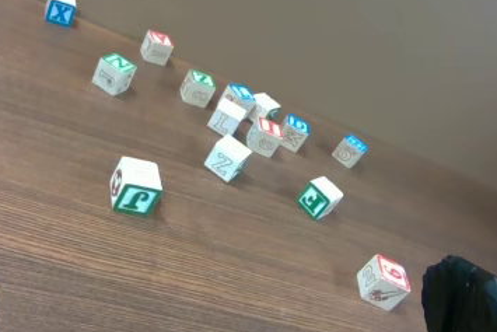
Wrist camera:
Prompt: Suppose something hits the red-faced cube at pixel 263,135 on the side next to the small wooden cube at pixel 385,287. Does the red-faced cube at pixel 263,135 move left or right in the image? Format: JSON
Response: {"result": "left"}

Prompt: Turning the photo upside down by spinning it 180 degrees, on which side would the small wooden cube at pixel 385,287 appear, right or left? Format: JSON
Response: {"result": "left"}

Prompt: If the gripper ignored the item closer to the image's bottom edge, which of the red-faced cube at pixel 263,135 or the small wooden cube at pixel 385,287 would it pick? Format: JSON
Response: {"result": "the red-faced cube"}

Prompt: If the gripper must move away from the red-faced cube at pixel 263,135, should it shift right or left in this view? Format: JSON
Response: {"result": "left"}

